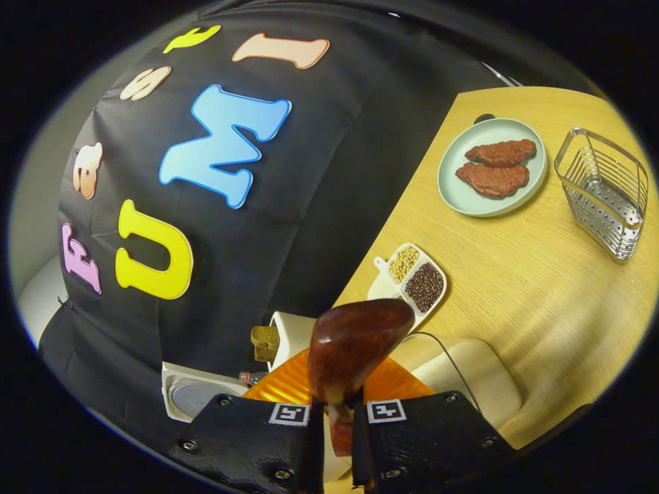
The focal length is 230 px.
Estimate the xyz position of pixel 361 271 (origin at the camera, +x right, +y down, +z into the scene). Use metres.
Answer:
(0.081, 0.070, 0.553)

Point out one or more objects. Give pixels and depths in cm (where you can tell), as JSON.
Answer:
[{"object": "cooker lid", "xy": [196, 392], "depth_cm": 31.3}, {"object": "pale plate", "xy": [450, 185], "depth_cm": 33.7}, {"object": "wooden table", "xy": [533, 288]}, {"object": "dark wooden spoon", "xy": [355, 346], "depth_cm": 6.2}, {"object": "white chopstick holder", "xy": [291, 335], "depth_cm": 34.5}, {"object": "wire basket", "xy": [605, 189]}]

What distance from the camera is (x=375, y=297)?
1.408 feet

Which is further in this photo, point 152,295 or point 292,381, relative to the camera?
point 152,295

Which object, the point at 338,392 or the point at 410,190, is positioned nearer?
the point at 338,392

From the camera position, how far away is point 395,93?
447mm

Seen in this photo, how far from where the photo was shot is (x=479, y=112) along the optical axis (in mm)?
310

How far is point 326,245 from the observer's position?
0.595 m

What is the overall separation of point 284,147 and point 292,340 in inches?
19.25

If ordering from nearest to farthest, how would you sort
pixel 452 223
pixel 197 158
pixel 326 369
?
pixel 326 369 → pixel 452 223 → pixel 197 158

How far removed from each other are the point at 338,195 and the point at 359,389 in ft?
1.717

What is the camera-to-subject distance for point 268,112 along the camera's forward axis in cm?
45.4

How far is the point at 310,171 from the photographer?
1.719ft

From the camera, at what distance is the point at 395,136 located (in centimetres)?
50.4

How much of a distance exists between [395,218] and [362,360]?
18.79 inches

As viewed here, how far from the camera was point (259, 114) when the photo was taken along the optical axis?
0.453m

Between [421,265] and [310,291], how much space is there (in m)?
0.368

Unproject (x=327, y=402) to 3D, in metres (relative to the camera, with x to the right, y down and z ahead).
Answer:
(-0.001, 0.079, 0.076)
